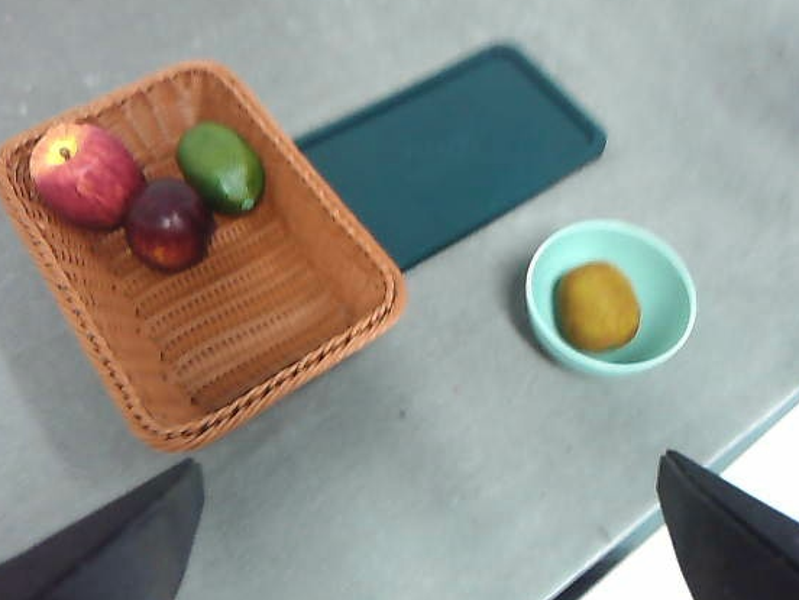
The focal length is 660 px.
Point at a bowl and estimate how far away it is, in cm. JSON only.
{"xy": [656, 270], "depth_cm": 50.4}
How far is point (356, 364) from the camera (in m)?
0.488
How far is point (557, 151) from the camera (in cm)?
59.9
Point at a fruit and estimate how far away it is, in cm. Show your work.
Location: (86, 176)
Endpoints: (59, 213), (109, 132)
Span in pixels = √((109 - 59)² + (213 - 132)²) = 95 px
Actual span ≈ 6.9 cm
Depth = focal length × actual span / span in pixels = 660 × 6.9 / 95 = 47.9 cm
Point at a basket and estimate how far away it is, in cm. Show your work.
Location: (196, 350)
Endpoints: (66, 318), (312, 168)
Span in pixels = √((312 - 66)² + (318 - 168)²) = 288 px
Actual span ≈ 19.5 cm
Depth = focal length × actual span / span in pixels = 660 × 19.5 / 288 = 44.7 cm
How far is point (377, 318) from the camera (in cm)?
43.8
